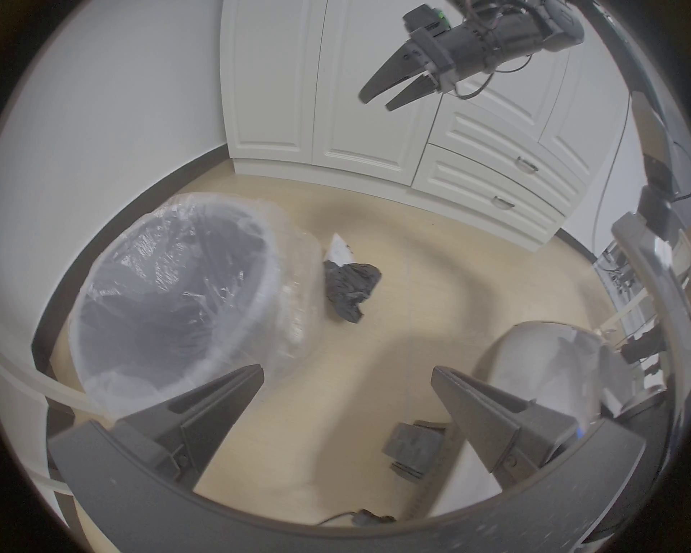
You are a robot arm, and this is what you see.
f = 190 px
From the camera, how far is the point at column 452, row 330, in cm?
39.6 cm
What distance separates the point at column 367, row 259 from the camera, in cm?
49.9 cm
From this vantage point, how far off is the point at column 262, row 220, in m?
0.171 m
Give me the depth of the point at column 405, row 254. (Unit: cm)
53.5 cm
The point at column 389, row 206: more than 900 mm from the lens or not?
No
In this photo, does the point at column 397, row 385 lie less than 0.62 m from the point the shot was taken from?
Yes
